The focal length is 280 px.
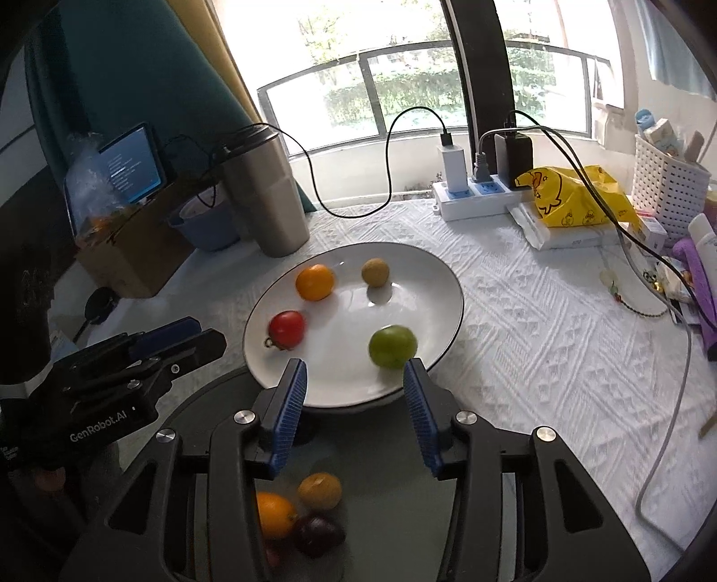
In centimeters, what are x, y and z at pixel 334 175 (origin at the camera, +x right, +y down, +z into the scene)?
(-13.8, -80.5, 177.1)

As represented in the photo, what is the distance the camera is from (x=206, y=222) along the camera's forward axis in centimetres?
36.3

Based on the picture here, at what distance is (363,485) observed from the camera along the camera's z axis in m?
0.14

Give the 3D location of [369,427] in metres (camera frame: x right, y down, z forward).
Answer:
(0.010, 0.088, 0.165)

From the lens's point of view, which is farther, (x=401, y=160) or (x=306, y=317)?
(x=401, y=160)

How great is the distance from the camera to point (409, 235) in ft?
1.04

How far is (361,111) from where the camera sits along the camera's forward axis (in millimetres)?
1558

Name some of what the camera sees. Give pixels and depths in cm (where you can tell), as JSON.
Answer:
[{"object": "white patterned tablecloth", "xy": [538, 314], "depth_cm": 18.8}, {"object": "dark bowl", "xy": [215, 394], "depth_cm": 21.3}, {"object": "green fruit", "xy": [392, 346], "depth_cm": 17.5}, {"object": "yellow bag", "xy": [578, 197], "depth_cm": 19.0}, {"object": "white basket", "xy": [668, 184]}, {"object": "white power strip", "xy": [475, 197], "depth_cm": 29.5}]

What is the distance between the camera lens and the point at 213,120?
1.068ft

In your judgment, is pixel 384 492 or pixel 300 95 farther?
pixel 300 95

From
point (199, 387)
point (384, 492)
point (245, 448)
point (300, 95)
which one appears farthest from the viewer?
point (300, 95)

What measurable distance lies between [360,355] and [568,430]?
16.1cm

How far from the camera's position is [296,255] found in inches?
13.83

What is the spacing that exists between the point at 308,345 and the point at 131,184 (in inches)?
19.78

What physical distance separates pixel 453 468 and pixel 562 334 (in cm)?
17.0

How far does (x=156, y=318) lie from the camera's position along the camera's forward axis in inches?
12.99

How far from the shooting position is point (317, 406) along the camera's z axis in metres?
0.15
